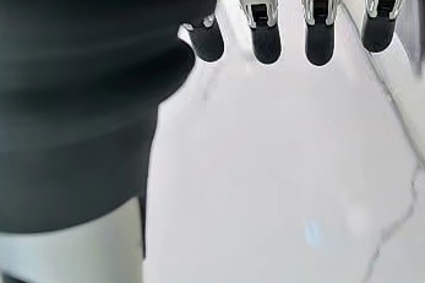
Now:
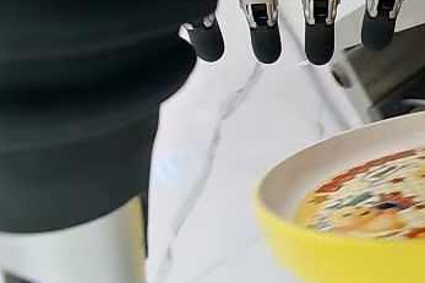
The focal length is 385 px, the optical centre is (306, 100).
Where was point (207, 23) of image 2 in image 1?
on the gripper
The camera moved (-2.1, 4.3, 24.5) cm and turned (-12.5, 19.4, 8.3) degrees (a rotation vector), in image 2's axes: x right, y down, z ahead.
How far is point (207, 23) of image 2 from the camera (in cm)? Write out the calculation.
Match in image 1: it moves with the camera, so can't triangulate
Depth by eye ≈ 16.6 cm
